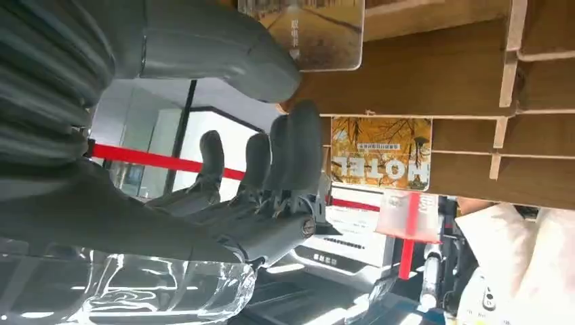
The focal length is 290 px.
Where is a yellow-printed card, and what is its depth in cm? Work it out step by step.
Pixel: (380, 145)
Endpoints: (331, 152), (430, 154)
Apparent size = sqrt((430 - 331)^2 + (154 - 152)^2) = 99 px
True size ≈ 5.3 cm
Distance from the camera = focal length * true size / apparent size = 290 * 5.3 / 99 = 15.5 cm
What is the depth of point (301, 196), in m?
0.12
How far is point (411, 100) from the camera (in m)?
0.13
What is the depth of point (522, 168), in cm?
14.5
